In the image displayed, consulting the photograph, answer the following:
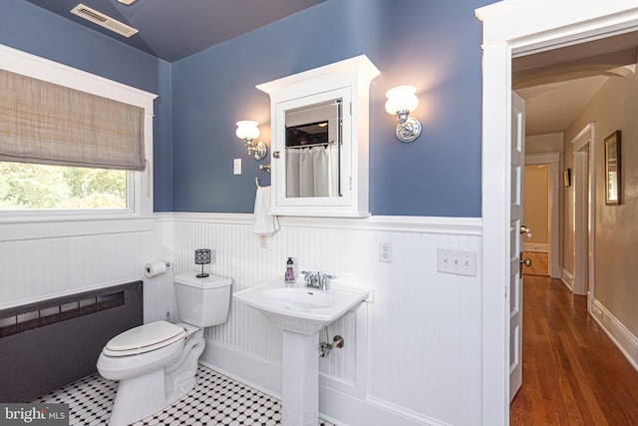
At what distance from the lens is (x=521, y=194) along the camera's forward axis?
207 centimetres

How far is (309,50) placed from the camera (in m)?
1.97

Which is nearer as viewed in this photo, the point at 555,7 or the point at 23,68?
the point at 555,7

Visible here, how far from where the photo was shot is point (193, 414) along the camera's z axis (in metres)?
1.90

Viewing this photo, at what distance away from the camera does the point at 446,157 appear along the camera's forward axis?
4.96 ft

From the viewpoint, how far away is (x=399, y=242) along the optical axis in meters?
1.66

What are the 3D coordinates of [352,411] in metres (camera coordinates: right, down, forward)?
(0.20, 1.17, 1.79)

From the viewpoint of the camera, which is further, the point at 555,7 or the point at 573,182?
the point at 573,182

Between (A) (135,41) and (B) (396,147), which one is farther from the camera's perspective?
(A) (135,41)

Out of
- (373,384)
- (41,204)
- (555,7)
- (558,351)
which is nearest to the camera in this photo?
(555,7)

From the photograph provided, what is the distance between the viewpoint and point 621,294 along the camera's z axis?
2.70m

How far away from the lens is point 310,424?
5.25 feet

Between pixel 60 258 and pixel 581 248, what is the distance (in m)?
5.85

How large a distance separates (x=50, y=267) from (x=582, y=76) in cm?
439

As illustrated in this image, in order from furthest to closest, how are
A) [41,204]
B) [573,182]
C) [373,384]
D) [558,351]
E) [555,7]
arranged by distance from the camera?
[573,182] → [558,351] → [41,204] → [373,384] → [555,7]

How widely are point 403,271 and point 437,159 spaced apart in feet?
2.03

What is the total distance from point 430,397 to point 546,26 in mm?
1804

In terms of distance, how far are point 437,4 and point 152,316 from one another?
2.96m

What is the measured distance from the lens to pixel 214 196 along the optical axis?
2.47 metres

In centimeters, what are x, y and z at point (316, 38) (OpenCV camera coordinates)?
(-2, -112, 194)

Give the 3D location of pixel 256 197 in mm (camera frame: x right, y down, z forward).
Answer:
(-435, -111, 2117)

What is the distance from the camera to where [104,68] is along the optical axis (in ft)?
7.50

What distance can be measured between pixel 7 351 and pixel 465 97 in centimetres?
293
